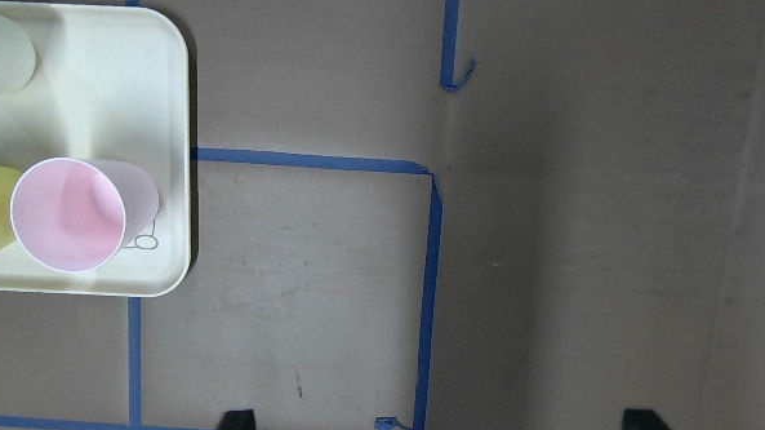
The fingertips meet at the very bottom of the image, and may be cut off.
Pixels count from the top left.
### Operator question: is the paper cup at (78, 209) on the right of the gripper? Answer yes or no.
No.

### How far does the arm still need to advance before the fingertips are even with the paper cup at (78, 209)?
Roughly 11.7 in.

